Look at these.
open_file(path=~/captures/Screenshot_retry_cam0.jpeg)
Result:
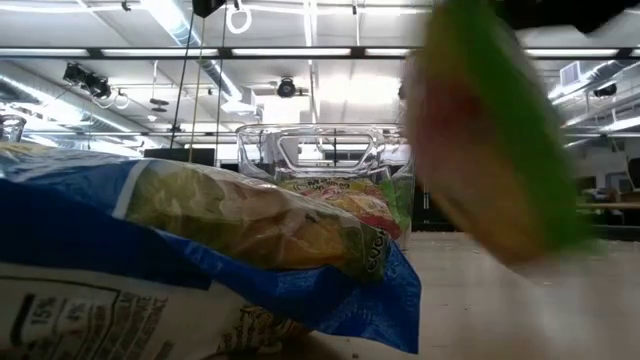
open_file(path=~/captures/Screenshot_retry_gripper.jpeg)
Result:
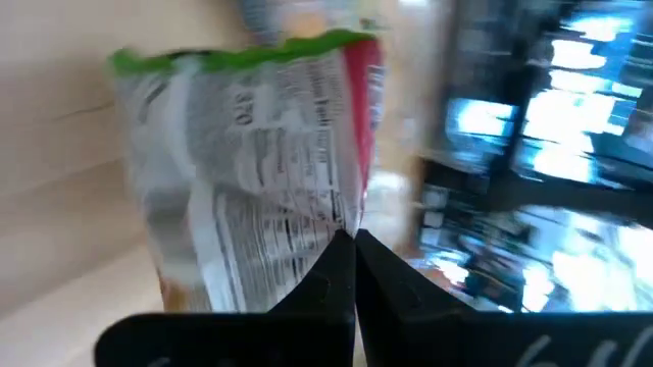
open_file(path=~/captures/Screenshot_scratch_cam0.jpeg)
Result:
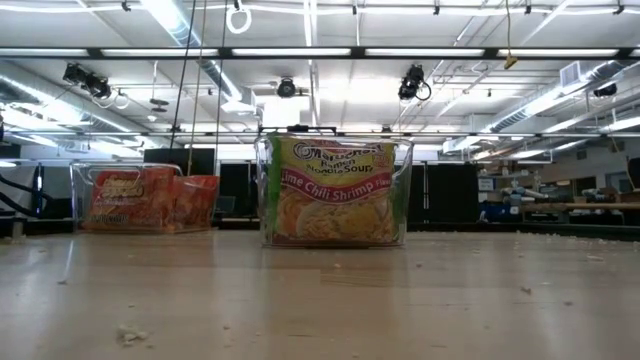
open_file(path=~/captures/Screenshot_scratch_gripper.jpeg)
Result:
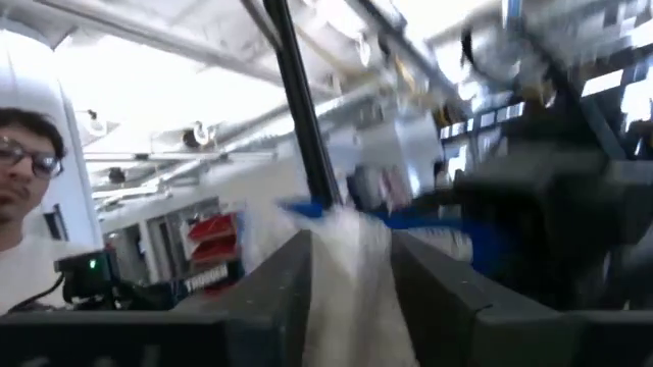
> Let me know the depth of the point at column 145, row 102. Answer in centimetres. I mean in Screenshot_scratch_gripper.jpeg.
392.8 cm.
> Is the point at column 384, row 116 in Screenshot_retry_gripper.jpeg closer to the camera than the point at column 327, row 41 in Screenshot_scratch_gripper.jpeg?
Yep.
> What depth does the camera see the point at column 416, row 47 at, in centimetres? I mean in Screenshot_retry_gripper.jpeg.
43.3 cm.
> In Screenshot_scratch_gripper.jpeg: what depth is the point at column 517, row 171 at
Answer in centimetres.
15.9 cm.
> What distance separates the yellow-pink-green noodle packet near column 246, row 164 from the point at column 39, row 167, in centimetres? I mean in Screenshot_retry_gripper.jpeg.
9.2 cm.
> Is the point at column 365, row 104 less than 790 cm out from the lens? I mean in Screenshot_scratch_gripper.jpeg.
Yep.
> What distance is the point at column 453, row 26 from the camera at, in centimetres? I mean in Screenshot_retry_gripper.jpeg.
51.7 cm.
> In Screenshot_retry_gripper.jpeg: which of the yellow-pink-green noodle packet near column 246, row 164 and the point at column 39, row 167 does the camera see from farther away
The point at column 39, row 167.
